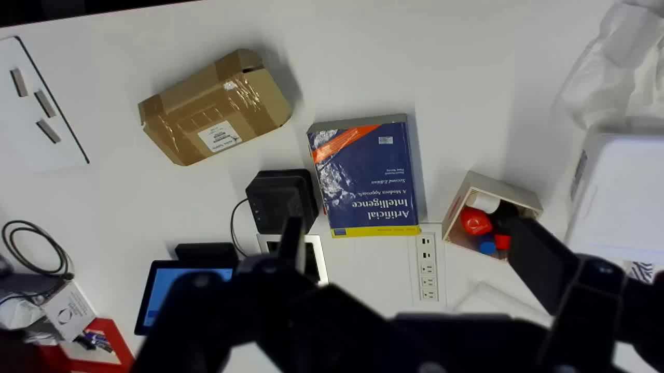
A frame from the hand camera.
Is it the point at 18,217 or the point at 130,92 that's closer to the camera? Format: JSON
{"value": "point at 130,92"}

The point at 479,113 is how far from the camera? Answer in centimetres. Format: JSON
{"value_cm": 66.4}

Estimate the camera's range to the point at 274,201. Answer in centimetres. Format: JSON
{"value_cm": 72.4}

